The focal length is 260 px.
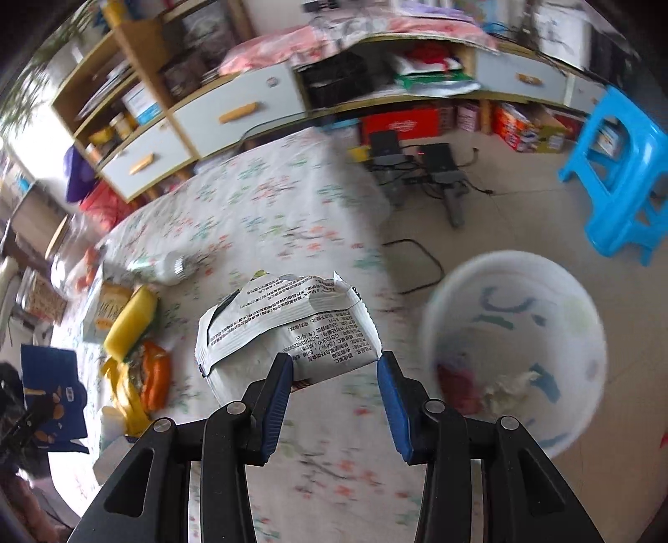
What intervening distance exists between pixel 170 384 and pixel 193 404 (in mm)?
39

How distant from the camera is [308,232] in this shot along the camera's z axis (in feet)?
0.789

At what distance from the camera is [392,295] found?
20.1 cm

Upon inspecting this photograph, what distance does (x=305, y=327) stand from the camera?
0.125 meters

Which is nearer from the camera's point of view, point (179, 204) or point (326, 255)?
point (326, 255)

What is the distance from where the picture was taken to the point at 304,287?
140 millimetres

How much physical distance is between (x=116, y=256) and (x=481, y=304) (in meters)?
0.562

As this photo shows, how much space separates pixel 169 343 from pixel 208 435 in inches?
8.30

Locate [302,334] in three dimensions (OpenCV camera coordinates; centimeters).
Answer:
(-1.6, 1.9, 12.3)

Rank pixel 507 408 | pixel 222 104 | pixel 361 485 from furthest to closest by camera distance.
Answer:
pixel 222 104
pixel 507 408
pixel 361 485

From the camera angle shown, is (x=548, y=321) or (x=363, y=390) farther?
(x=548, y=321)

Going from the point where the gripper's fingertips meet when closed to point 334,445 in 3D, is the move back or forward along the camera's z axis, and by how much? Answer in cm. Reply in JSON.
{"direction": "forward", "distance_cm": 2.3}

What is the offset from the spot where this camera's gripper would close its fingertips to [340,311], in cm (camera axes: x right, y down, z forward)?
(0.1, -2.7, 0.3)

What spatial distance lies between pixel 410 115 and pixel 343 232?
2.474 ft

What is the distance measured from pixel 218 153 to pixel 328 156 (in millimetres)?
590

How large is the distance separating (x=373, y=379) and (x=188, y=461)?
130 mm

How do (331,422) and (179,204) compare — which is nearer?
(331,422)

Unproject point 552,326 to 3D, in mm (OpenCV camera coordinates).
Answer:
(244, 36, 211)

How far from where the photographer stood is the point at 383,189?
0.632 metres

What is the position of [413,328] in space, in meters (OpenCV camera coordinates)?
(0.061, 0.027, 0.195)

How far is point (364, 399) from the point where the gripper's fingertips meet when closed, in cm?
5.2

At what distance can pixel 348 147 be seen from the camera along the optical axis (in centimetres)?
76.8

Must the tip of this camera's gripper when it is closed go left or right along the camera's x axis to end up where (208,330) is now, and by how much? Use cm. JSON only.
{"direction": "left", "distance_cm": 7.6}

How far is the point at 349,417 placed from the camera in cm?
15.9

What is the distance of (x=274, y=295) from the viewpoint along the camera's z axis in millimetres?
141

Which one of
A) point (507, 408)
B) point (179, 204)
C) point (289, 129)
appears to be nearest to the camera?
point (507, 408)

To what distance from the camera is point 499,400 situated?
25.8cm
